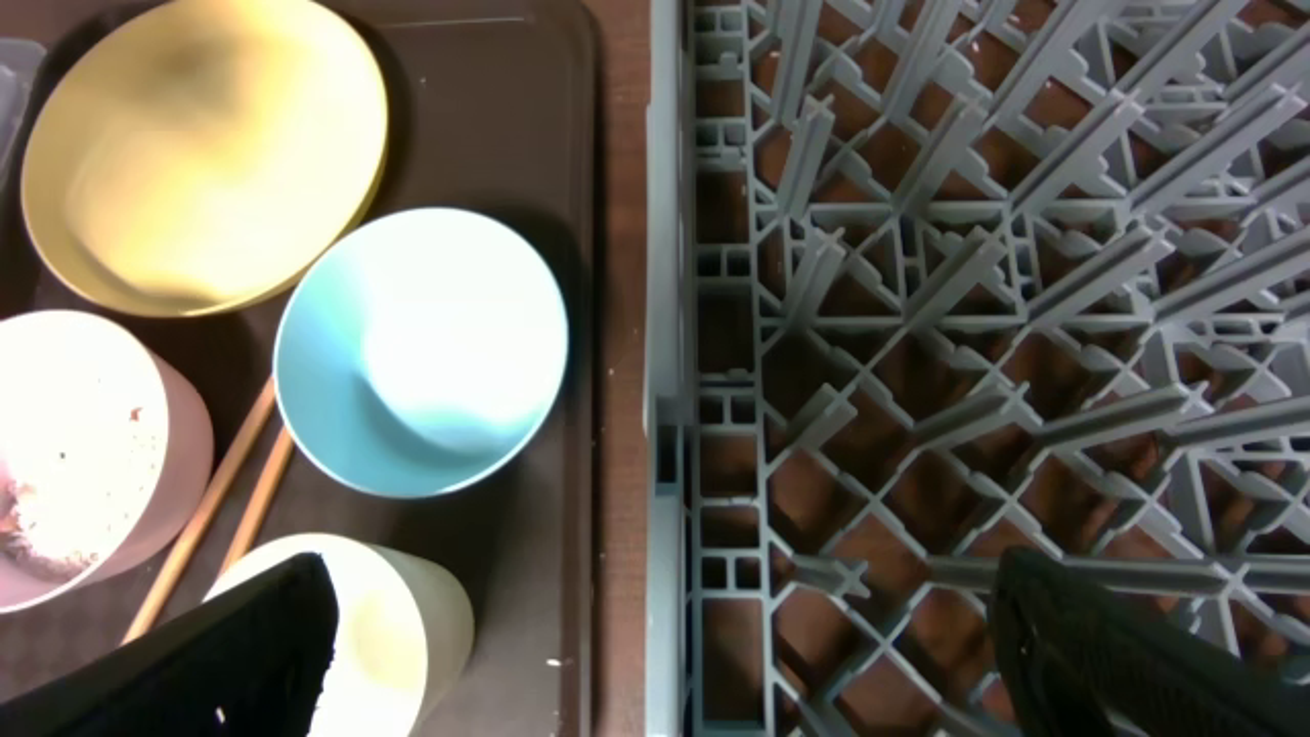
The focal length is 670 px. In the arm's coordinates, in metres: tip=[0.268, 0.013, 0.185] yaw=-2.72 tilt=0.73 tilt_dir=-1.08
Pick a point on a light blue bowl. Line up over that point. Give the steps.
Light blue bowl: at (420, 351)
Going straight down, the gripper lands at: (669, 593)
Gap right in the picture ≈ -0.117 m
Gap up in the picture ≈ 0.102 m
Picture right, in the arm's axes = (cos(yaw), sin(yaw)) = (cos(-2.72), sin(-2.72)) = (-0.912, -0.409)
Picture up, in the arm's axes = (-sin(yaw), cos(yaw)) = (0.409, -0.912)
Move = gap right × picture right + gap up × picture up = -0.117 × (-0.912, -0.409) + 0.102 × (0.409, -0.912) = (0.148, -0.045) m
New position = tip + move = (0.268, 0.013) + (0.148, -0.045) = (0.416, -0.032) m
Distance to move = √(0.148² + (-0.045)²) = 0.155 m
Already lined up (within 0.02 m)? 0.155 ≥ 0.02, so no
